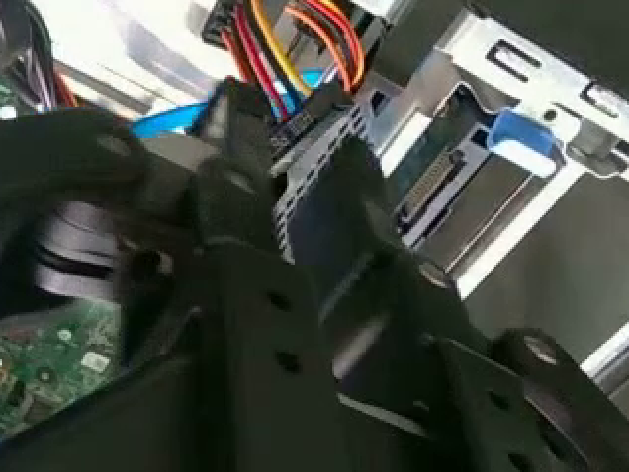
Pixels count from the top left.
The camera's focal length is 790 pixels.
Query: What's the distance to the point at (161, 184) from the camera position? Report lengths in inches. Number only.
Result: 4.3
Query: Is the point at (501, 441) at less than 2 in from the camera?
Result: no
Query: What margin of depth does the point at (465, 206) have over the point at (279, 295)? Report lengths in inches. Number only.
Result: 4.7
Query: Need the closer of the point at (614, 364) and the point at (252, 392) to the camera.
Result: point at (252, 392)
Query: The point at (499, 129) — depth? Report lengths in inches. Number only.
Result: 7.5
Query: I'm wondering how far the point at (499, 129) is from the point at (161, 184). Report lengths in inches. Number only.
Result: 4.2
